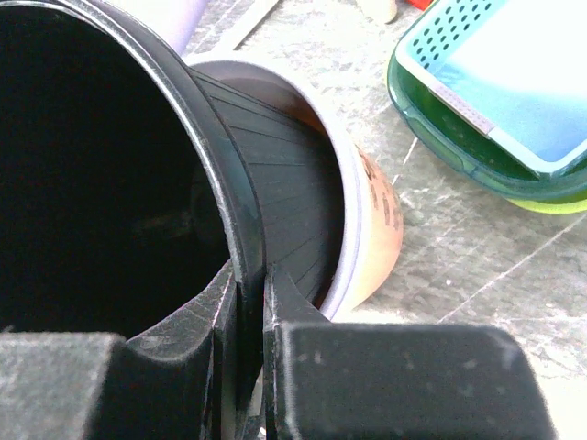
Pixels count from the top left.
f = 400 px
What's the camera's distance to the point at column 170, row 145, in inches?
The depth is 10.8 in.
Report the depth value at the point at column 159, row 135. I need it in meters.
That's 0.263 m.
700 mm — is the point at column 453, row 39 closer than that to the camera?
Yes
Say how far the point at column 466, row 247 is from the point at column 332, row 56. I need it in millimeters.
Looks like 346 mm.
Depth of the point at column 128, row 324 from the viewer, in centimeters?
It's roughly 25.2 cm from the lens.
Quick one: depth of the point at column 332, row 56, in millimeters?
Looks like 611 mm.
